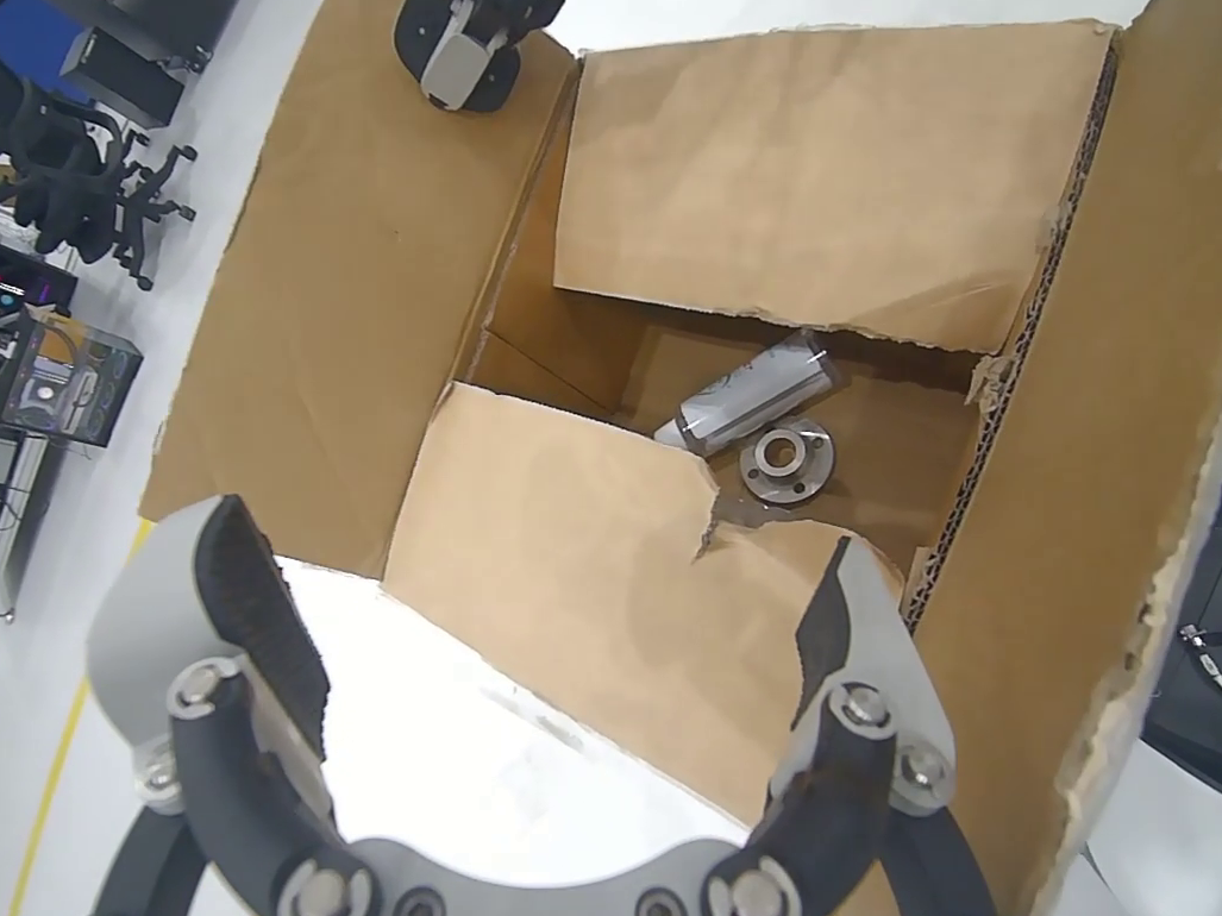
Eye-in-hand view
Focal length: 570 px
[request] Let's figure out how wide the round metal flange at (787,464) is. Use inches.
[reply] Around 2.2 in, I'd say.
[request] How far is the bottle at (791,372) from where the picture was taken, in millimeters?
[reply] 327 mm or so.
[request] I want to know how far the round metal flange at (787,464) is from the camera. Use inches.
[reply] I'd estimate 14.1 in.
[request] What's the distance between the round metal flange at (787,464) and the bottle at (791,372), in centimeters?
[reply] Roughly 5.9 cm in a straight line.
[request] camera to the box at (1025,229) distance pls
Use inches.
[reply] The box at (1025,229) sits about 7.5 in away.
